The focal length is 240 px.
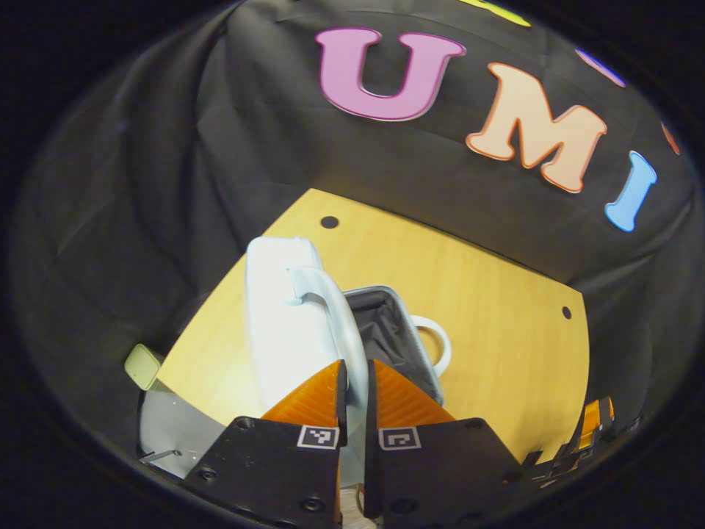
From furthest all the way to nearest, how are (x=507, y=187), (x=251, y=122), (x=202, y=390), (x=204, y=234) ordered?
(x=204, y=234)
(x=251, y=122)
(x=507, y=187)
(x=202, y=390)

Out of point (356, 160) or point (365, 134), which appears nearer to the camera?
point (365, 134)

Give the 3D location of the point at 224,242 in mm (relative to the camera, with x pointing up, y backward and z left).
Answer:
(115, -928, 568)

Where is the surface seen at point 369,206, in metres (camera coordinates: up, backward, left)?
(0.209, -0.727, -0.052)

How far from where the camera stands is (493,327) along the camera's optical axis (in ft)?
1.59

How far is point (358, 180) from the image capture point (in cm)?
63.6

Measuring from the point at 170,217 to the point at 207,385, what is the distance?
24.75 inches

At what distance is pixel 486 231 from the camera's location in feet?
1.93

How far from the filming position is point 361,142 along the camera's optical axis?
516mm

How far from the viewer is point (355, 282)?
0.54 m

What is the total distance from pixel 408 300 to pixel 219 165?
2.627ft

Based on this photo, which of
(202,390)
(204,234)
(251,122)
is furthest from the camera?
(204,234)

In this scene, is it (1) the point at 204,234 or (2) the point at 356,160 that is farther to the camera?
(1) the point at 204,234

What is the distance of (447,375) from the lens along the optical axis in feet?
1.32

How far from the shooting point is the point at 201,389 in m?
0.32

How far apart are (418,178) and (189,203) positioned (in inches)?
30.22

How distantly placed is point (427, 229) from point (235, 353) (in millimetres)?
630

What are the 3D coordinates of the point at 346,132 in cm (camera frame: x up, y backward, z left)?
(37.6, -50.4, 1.9)

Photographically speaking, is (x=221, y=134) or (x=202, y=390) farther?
(x=221, y=134)

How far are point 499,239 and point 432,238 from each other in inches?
8.07

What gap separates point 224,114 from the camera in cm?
51.5

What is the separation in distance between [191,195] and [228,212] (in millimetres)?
203

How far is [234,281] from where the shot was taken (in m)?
0.49
